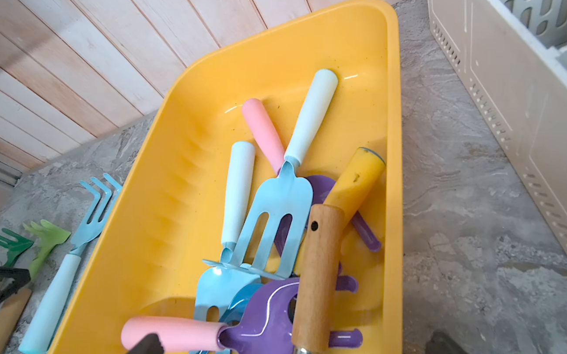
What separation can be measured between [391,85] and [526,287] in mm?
136

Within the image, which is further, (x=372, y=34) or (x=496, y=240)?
(x=372, y=34)

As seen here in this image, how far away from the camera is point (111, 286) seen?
10.08 inches

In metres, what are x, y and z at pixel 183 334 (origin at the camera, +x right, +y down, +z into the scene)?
(-0.074, 0.110, 0.220)

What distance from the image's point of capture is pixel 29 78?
1.781 ft

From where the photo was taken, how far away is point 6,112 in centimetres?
61.3

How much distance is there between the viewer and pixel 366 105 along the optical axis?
0.278m

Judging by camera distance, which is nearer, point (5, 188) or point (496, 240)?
point (496, 240)

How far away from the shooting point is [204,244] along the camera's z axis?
0.295 m

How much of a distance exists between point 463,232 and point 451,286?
35mm

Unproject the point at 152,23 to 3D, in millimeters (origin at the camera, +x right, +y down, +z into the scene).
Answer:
(-188, -207, 439)

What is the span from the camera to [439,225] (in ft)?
0.653

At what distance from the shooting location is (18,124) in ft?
2.091

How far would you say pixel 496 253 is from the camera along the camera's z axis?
0.175 m

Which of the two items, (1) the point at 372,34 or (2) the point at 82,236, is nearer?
(1) the point at 372,34

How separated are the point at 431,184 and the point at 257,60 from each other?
21.0 cm

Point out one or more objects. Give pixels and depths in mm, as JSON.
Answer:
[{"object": "purple hand rake", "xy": [262, 342], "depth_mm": 192}, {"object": "yellow storage box", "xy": [395, 129], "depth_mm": 165}]

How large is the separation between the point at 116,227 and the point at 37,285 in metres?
0.276
